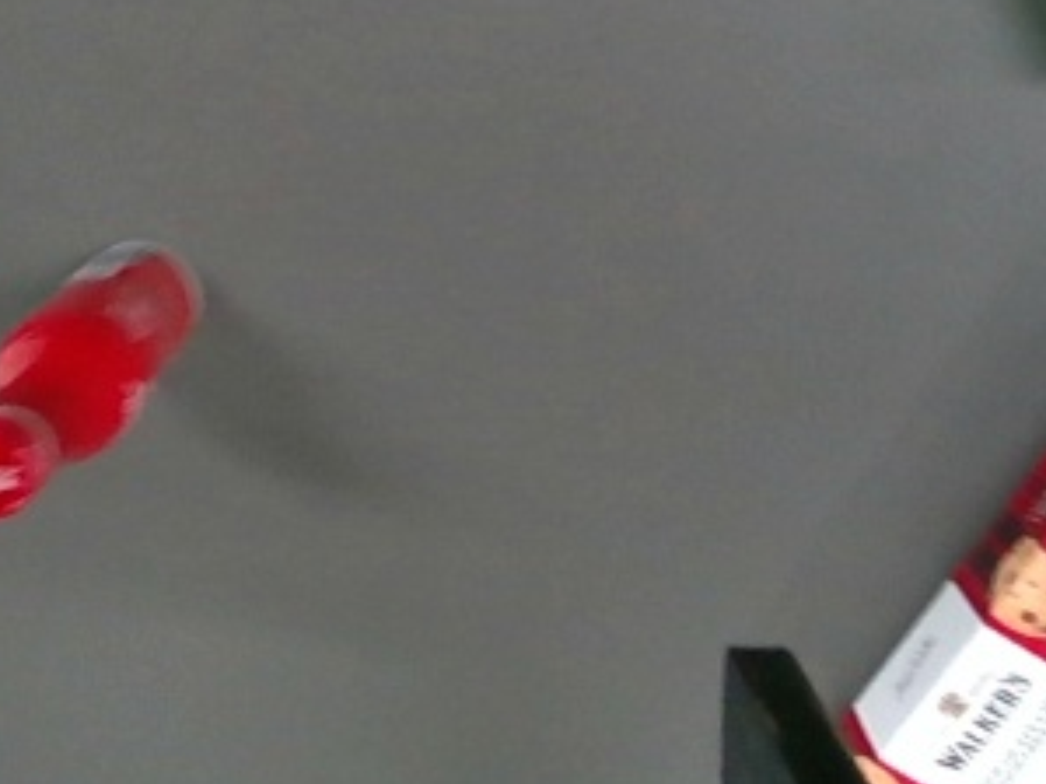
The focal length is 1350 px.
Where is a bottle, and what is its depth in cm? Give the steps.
Pixel: (75, 369)
Edge pixels: (14, 331), (118, 435)
Size in pixels = √((118 - 14)² + (435 - 331)²) = 147 px
Actual size ≈ 5.0 cm
Depth = focal length × actual size / size in pixels = 1350 × 5.0 / 147 = 45.9 cm
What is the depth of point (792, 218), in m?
0.557
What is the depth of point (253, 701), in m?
0.610
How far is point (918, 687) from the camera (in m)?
0.569
